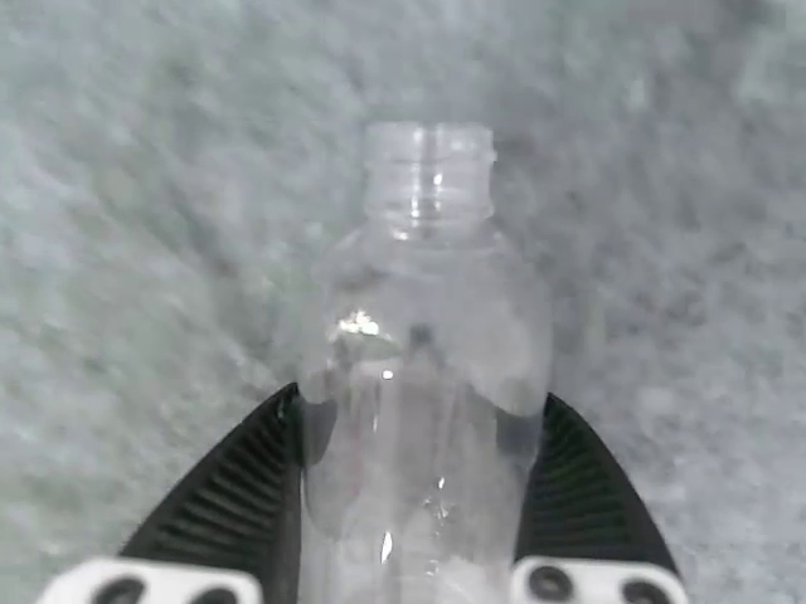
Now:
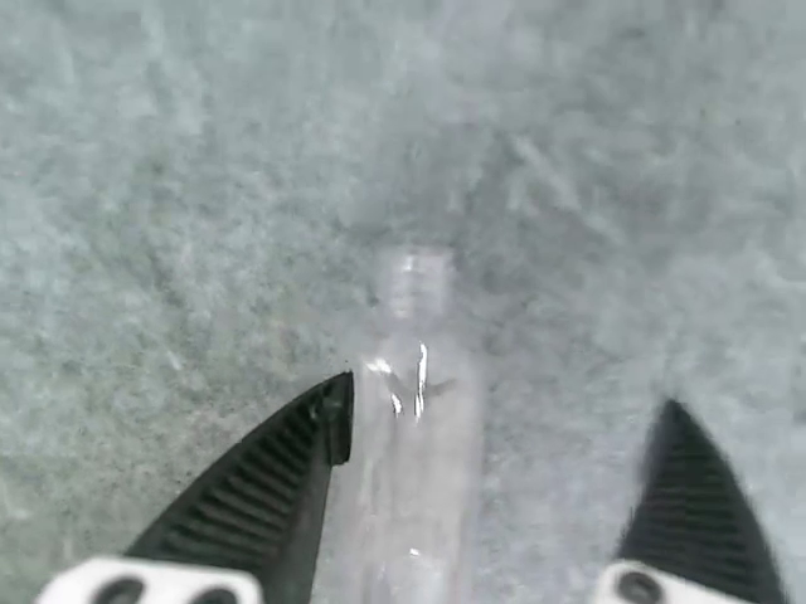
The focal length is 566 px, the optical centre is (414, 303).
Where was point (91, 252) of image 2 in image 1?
[102, 207]
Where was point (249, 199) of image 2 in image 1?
[316, 113]
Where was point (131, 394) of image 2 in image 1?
[180, 396]
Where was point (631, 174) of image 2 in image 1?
out of view
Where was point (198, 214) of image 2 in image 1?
[245, 141]
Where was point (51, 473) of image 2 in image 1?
[92, 497]
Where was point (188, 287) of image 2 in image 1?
[239, 248]
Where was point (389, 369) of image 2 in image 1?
moved
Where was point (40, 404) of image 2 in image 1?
[66, 413]
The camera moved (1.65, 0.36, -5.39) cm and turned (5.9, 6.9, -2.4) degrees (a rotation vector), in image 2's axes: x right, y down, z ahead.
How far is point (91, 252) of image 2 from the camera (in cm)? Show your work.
In image 1: (102, 207)
Lens distortion: small
Corrected for the turn = (102, 207) rotated by (-5.9, -6.9, 2.4) degrees = (15, 246)
Shift in x = 15 − 91 = -76 px
Pixels from centre = 15 − 414 = -399 px
Depth = (focal length × move right − pixels from centre × move ahead) ÷ shift = (566 × 1.65 − (-399) × (-5.39)) ÷ (-76) = (933.9 − 2150.61) ÷ (-76) = -1216.71 ÷ (-76) = 16.0 cm
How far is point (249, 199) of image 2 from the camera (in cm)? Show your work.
In image 1: (316, 113)
Lens distortion: small
Corrected for the turn = (316, 113) rotated by (-5.9, -6.9, 2.4) degrees = (255, 166)
Shift in y = 166 − 199 = -33 px
Pixels from centre = 166 − 303 = -137 px
Depth = (focal length × move down − pixels from centre × move ahead) ÷ shift = (566 × 0.36 − (-137) × (-5.39)) ÷ (-33) = (203.76 − 738.43) ÷ (-33) = -534.67 ÷ (-33) = 16.2 cm
